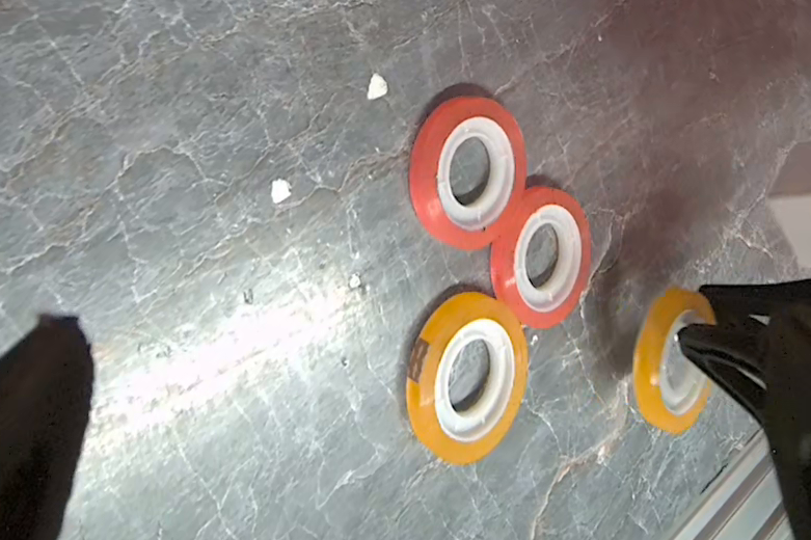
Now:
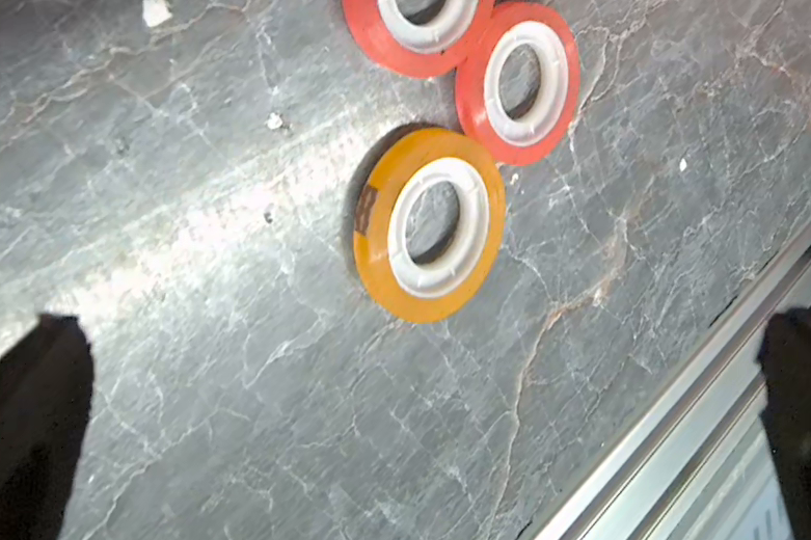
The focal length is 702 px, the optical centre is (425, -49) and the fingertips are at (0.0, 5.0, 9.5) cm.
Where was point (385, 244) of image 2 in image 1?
[432, 391]
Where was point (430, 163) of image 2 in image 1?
[470, 323]
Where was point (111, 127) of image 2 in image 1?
[242, 280]
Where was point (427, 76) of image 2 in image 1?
[470, 248]
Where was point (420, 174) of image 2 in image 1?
[461, 332]
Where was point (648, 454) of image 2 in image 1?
out of view
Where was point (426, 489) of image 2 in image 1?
out of view
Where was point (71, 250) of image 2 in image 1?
[206, 379]
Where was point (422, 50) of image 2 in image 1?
[468, 227]
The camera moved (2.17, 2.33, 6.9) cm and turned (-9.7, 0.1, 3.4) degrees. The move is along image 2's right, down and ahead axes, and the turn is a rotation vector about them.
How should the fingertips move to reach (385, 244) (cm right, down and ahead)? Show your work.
Same point in image 1: (432, 391)
Lens distortion: small
Corrected for the turn = (432, 391) rotated by (9.7, -0.1, -3.4) degrees = (451, 239)
Shift in x = 451 - 385 = 66 px
Pixels from centre = 451 - 425 = 26 px
Depth = (focal length * move right - pixels from centre * move ahead) / shift = (702 * 2.17 - 26 * 6.9) / 66 = (1523.34 - 179.4) / 66 = 1343.94 / 66 = 20.4 cm
Right of the camera ~ -1.2 cm
Down from the camera ~ 7.9 cm
Offset = (right, down, depth) - fingertips = (-1.2, 7.9, 20.4) - (0.0, 5.0, 9.5) = (-1.2, 2.9, 10.9) cm
If I closed now, would that point be between the fingertips? no
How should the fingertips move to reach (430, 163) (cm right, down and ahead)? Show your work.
Same point in image 1: (470, 323)
Lens distortion: small
Corrected for the turn = (470, 323) rotated by (9.7, -0.1, -3.4) degrees = (483, 179)
Shift in x = 483 - 430 = 53 px
Pixels from centre = 483 - 425 = 58 px
Depth = (focal length * move right - pixels from centre * move ahead) / shift = (702 * 2.17 - 58 * 6.9) / 53 = (1523.34 - 400.2) / 53 = 1123.14 / 53 = 21.2 cm
Right of the camera ~ 0.1 cm
Down from the camera ~ 6.0 cm
Offset = (right, down, depth) - fingertips = (0.1, 6.0, 21.2) - (0.0, 5.0, 9.5) = (0.1, 1.0, 11.7) cm
If I closed now, would that point be between the fingertips? no
